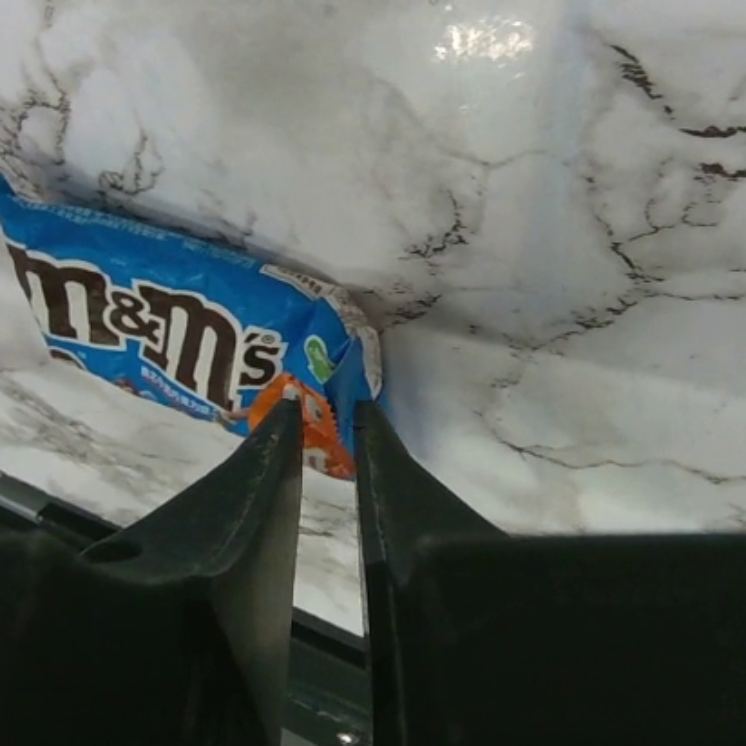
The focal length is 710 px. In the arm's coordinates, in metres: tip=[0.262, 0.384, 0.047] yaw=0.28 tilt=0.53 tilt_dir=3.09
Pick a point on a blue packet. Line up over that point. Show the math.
Blue packet: pixel (216, 334)
Going straight down, the gripper lands at: (369, 360)
Gap right in the picture ≈ -0.037 m
Gap up in the picture ≈ -0.001 m
Picture right, in the arm's axes = (cos(yaw), sin(yaw)) = (cos(0.28), sin(0.28)) = (0.961, 0.276)
Picture up, in the arm's axes = (-sin(yaw), cos(yaw)) = (-0.276, 0.961)
Move = gap right · picture right + gap up · picture up = -0.037 · (0.961, 0.276) + (-0.001) · (-0.276, 0.961) = (-0.035, -0.011) m
Goal = tip + move = (0.262, 0.384) + (-0.035, -0.011) = (0.227, 0.373) m
Length of the move = √((-0.035)² + (-0.011)²) = 0.037 m
Lined up before moving (within 0.02 m)? 0.037 ≥ 0.02, so no
